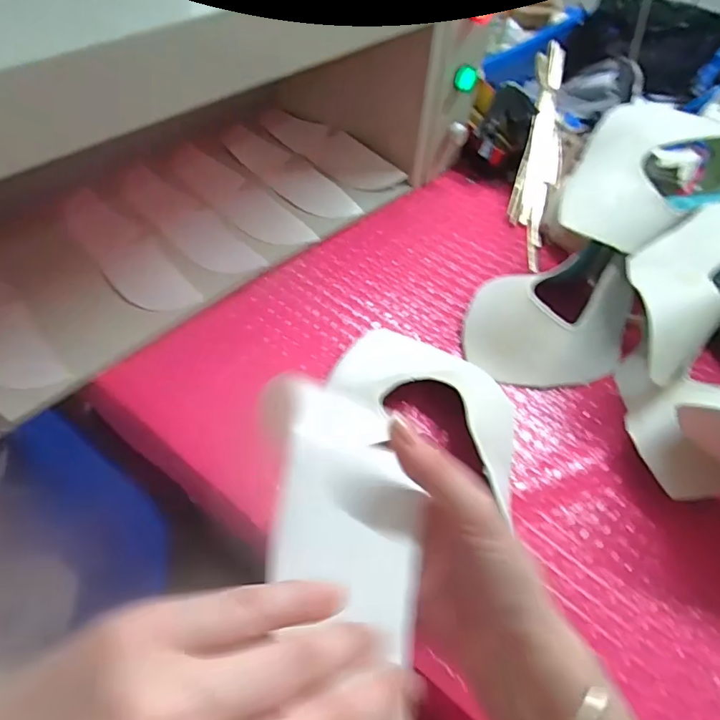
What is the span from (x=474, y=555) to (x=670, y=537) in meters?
0.306

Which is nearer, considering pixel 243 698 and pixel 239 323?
pixel 243 698

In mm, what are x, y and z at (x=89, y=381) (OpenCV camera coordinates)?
(-261, 20, 484)

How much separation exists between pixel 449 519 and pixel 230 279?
0.434 m

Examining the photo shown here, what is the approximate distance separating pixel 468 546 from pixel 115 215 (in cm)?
60.0

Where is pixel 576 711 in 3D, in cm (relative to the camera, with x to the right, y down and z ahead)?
(8.5, 13.7, 19.5)

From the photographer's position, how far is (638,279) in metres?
0.510

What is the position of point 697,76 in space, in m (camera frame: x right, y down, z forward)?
(0.654, -0.550, 0.970)

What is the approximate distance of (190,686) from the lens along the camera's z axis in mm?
110

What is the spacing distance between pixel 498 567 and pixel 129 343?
1.432 feet

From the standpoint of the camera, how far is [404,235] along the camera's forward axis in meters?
0.668

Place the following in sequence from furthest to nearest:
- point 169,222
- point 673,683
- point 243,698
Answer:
point 169,222, point 673,683, point 243,698

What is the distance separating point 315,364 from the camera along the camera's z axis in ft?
1.700

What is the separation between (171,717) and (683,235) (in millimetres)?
597

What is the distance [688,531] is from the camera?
415 mm

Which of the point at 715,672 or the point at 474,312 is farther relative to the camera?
the point at 474,312

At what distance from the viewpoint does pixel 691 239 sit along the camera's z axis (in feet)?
1.677

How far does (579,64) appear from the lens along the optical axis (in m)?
0.972

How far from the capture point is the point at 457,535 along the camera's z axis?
0.692 ft

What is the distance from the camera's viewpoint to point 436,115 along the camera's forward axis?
2.105ft

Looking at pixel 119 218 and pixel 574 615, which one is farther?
pixel 119 218

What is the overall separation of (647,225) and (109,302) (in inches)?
22.97

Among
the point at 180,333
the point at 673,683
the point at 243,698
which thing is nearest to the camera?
the point at 243,698
